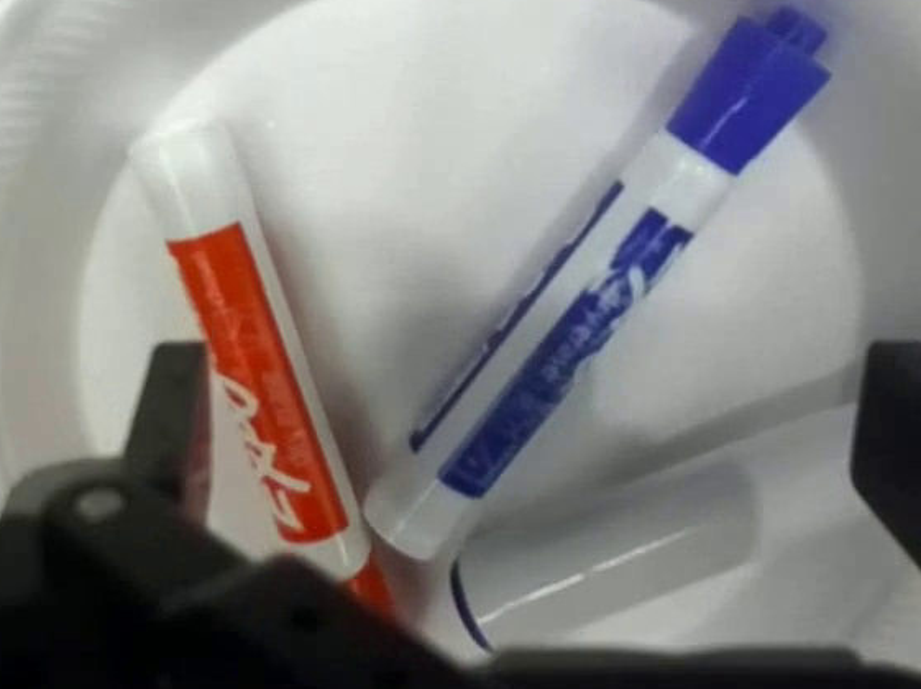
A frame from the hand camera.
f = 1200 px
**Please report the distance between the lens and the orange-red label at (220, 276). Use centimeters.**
About 21.6 centimeters

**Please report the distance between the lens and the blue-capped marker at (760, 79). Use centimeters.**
About 20.2 centimeters

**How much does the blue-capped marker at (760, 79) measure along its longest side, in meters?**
About 0.120 meters

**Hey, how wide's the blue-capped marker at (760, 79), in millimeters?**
About 16 millimeters

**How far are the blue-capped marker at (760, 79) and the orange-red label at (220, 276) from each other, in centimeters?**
About 9.8 centimeters

